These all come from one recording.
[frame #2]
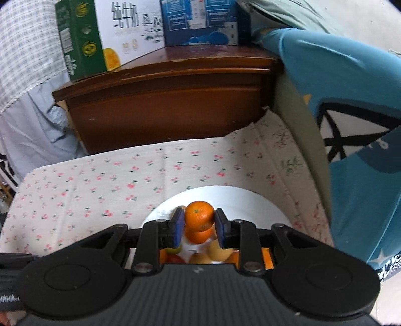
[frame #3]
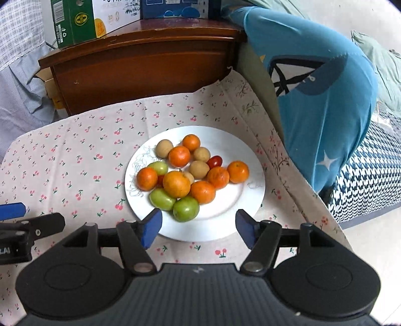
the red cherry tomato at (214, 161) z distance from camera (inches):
10.7
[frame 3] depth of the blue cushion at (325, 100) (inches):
5.5
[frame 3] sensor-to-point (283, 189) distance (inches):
9.3
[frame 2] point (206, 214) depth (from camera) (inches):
5.5
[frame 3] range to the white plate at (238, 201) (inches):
9.7
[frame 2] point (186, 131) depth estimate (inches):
15.1
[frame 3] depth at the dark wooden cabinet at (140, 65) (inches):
14.0
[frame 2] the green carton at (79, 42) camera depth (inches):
9.4
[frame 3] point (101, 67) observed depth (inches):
13.4
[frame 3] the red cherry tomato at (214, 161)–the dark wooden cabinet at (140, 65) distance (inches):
11.0
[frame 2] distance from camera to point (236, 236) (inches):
3.8
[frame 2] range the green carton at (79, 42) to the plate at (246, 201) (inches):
15.8
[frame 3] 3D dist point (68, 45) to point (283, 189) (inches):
19.8
